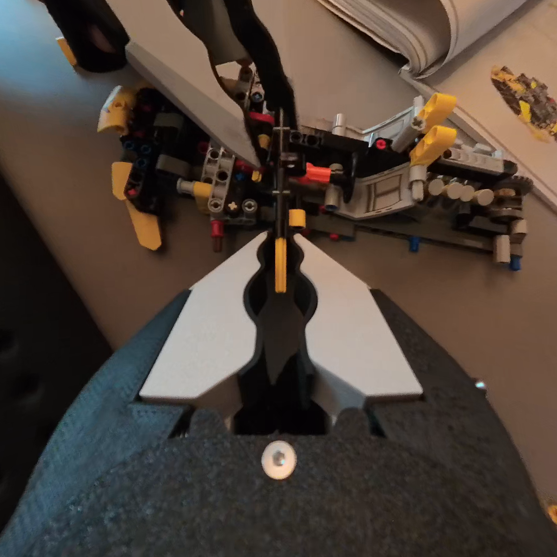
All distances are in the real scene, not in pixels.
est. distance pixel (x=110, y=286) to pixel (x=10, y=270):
3.9 cm
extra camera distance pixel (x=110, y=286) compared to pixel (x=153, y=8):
5.5 cm
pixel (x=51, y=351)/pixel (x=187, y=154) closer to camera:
pixel (x=51, y=351)
